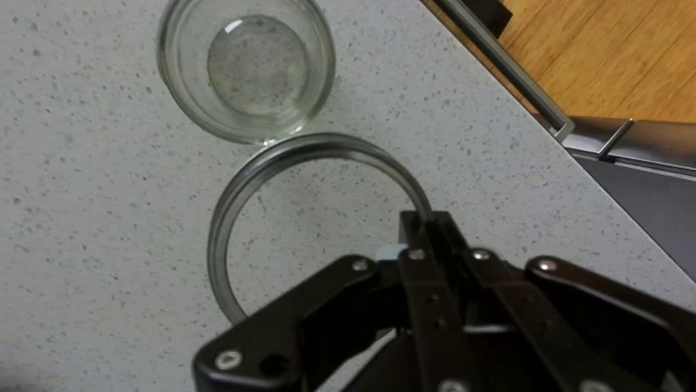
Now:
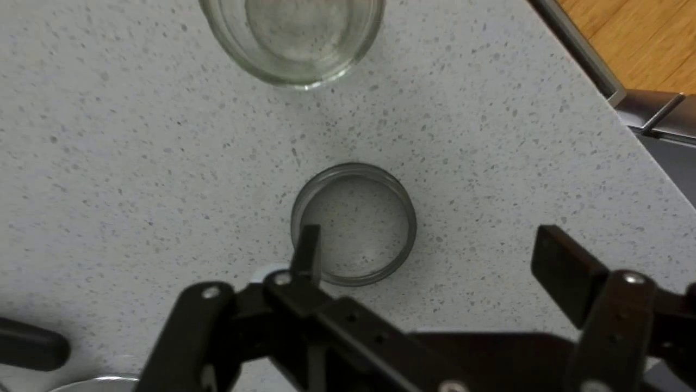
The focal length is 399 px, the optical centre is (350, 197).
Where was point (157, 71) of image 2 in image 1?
[122, 129]
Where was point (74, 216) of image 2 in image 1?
[38, 276]
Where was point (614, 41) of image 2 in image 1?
[570, 70]
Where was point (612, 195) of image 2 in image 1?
[567, 223]
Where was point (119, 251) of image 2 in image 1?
[85, 308]
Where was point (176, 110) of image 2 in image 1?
[142, 165]
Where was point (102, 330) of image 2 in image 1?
[68, 391]
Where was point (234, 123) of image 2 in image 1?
[199, 176]
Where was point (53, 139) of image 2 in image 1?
[16, 200]
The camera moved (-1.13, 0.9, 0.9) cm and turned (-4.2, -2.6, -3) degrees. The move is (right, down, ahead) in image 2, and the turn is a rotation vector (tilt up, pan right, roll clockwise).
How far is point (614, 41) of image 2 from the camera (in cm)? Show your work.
Same point in image 1: (570, 70)
Lens distortion: small
Corrected for the turn = (570, 70) rotated by (4.2, 2.6, 3) degrees = (608, 46)
Disparity in x = 608 - 614 = -6 px, too small to triangulate
Depth: about 113.5 cm
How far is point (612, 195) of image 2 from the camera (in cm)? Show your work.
Same point in image 1: (567, 223)
Lens distortion: small
Corrected for the turn = (567, 223) rotated by (4.2, 2.6, 3) degrees = (589, 206)
Disparity in x = 589 - 612 = -23 px
Pixels from centre = 589 - 350 = 239 px
Depth = (focal length * move right - pixels from centre * move ahead) / disparity = (399 * (-1.13) - 239 * 0.9) / (-23) = (-450.87 - 215.1) / (-23) = -665.97 / (-23) = 29.0 cm
